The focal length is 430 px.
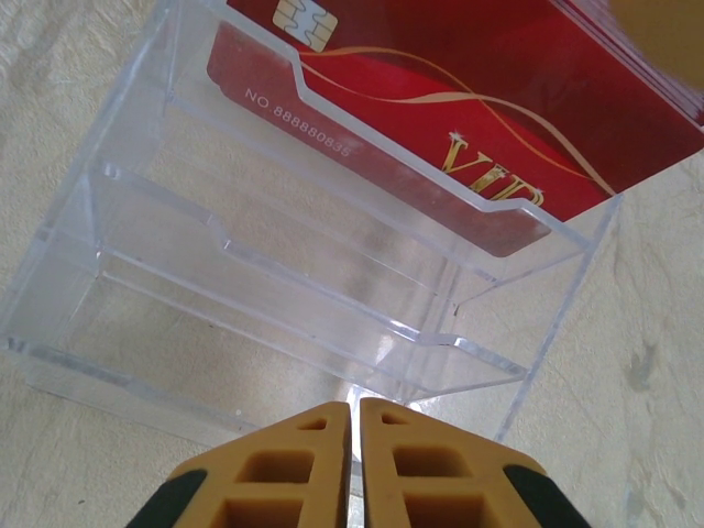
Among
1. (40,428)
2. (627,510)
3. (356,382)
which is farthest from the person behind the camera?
(627,510)

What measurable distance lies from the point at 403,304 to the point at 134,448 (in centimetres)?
9.0

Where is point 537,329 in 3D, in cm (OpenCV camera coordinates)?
(7.3, 2.6, 16.5)

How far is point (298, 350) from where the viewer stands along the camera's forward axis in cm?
13.2

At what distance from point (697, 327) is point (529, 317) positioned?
10.0 centimetres

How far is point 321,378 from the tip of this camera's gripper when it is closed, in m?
0.041

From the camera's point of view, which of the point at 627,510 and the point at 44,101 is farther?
the point at 627,510

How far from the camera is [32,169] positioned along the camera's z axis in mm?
111

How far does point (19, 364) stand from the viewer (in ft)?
0.354

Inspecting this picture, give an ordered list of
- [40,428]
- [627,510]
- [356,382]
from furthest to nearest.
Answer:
1. [627,510]
2. [356,382]
3. [40,428]

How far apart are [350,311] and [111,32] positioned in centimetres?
10.7

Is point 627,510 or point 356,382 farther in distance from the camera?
point 627,510

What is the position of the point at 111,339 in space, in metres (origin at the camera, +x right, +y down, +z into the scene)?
(-0.064, 0.021, 0.115)

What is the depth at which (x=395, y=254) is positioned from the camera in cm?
14.5

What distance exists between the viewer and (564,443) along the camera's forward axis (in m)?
0.167

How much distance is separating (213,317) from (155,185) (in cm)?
4.1

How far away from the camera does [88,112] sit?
4.59 inches

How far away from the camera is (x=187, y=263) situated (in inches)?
4.82

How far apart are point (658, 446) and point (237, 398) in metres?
0.182

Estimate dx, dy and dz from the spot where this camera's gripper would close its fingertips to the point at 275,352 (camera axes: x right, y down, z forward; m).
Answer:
(-0.023, -0.007, 0.036)

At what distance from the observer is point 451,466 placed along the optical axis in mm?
71

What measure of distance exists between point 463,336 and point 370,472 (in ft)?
0.322

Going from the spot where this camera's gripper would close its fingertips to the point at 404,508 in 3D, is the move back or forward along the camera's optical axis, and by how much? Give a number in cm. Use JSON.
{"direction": "back", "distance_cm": 3.8}

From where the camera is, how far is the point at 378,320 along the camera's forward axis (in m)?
0.142

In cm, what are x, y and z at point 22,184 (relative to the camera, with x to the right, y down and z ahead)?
(-8.5, -2.0, 11.1)

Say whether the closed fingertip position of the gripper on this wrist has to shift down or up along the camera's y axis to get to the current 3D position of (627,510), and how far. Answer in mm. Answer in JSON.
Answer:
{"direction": "down", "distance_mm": 69}

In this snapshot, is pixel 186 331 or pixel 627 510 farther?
pixel 627 510
